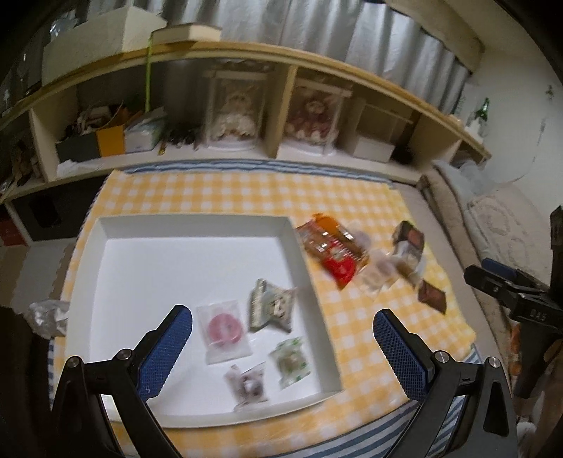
Check whether the spot at pixel (316, 312) lies at a greater depth than the spot at pixel (233, 250). (Y/N) N
Estimate depth: the spot at pixel (369, 239). Reply in plain English. 429 millimetres or so.
I want to know how far the spot at pixel (264, 255) is from the camera. Reply in plain English. 340 millimetres or so.
What's the depth of the spot at pixel (258, 211) in this frame? Reply in plain English. The spot at pixel (258, 211) sits about 398 millimetres away.
please estimate depth for the spot at pixel (217, 191)
Reply in plain English. About 401 millimetres.
How much distance separates the camera from the spot at pixel (446, 191)? Reply in plain English. Depth: 550 millimetres.
